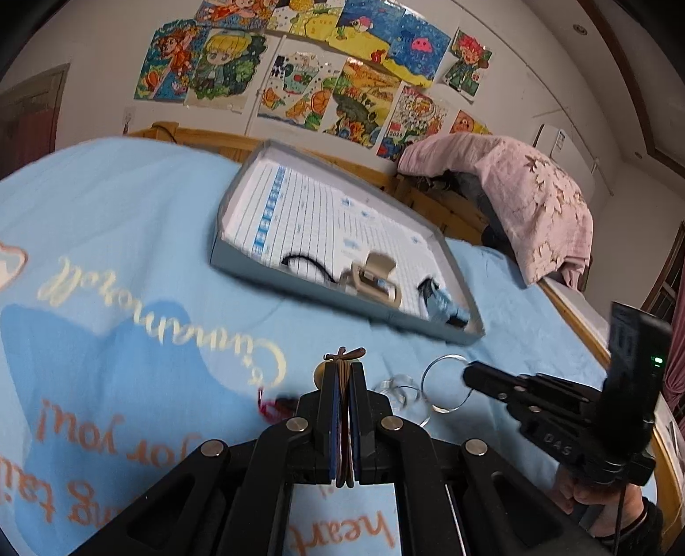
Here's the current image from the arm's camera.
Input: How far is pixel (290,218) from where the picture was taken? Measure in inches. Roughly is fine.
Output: 12 in
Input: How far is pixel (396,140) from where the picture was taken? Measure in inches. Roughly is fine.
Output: 44 in
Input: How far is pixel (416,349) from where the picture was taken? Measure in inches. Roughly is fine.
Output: 11 in
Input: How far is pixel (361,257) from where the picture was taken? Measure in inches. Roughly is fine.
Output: 13 in
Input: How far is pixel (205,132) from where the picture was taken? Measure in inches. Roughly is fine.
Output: 34 in
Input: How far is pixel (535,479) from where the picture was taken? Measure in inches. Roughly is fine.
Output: 6 in
